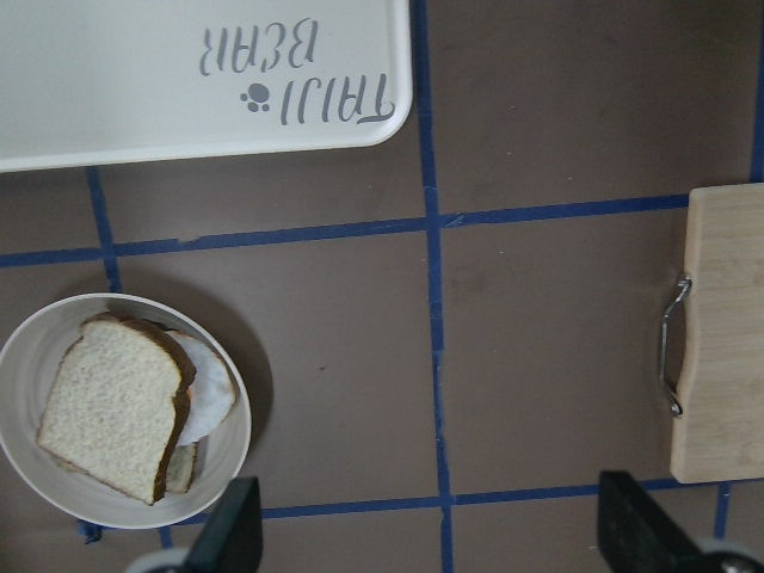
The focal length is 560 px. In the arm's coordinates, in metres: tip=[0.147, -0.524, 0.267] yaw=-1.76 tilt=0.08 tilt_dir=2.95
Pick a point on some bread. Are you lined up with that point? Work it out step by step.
Bread: pixel (115, 414)
Spot straight below the gripper: (400, 294)
Error right in the image ≈ -0.211 m
Error up in the image ≈ -0.077 m
Image right, in the arm's axes = (cos(yaw), sin(yaw)) = (cos(-1.76), sin(-1.76)) = (-0.188, -0.982)
Image up, in the arm's axes = (-sin(yaw), cos(yaw)) = (0.982, -0.188)
Move = error right × image right + error up × image up = -0.211 × (-0.188, -0.982) + (-0.077) × (0.982, -0.188) = (-0.036, 0.222) m
Target = tip + move = (0.147, -0.524) + (-0.036, 0.222) = (0.111, -0.302) m
Distance to move = √((-0.036)² + 0.222²) = 0.225 m
Lined up (within 0.02 m)? 0.225 ≥ 0.02, so no
